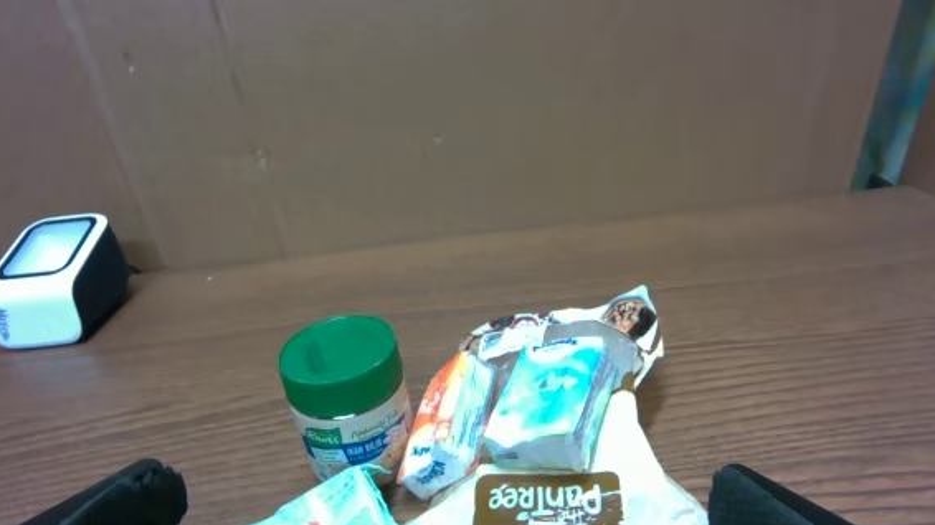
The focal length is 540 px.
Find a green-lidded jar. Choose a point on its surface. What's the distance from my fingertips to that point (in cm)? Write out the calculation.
Where the fingertips would meet: pixel (453, 491), depth: about 9.5 cm
Green-lidded jar: pixel (339, 357), depth: about 28.6 cm
Forward = object depth - fingertip depth = 28.6 - 9.5 = 19.1 cm
Right of the fingertips: about -6.1 cm
Down from the fingertips: about -0.1 cm
Straight-line distance = sqrt(forward^2 + right^2 + down^2) = sqrt(19.1^2 + (-6.1)^2 + (-0.1)^2) = 20.1 cm
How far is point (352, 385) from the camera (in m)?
0.27
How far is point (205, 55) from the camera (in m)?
0.53
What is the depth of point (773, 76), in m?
0.56
